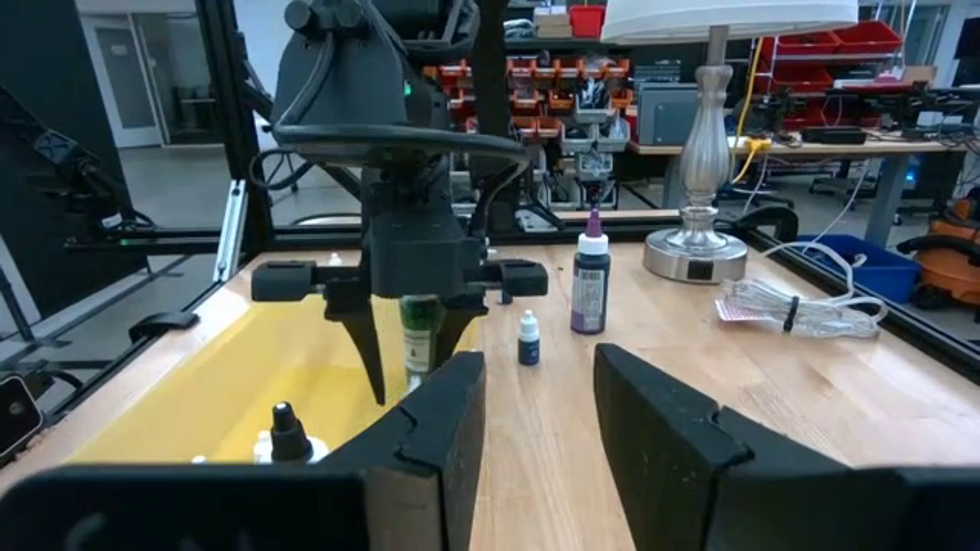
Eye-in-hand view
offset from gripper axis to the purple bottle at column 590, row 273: right 3 inches, down 4 inches
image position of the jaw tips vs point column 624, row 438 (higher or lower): higher
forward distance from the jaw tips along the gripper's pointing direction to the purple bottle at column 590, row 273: 13 inches
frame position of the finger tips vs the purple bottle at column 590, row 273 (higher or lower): lower
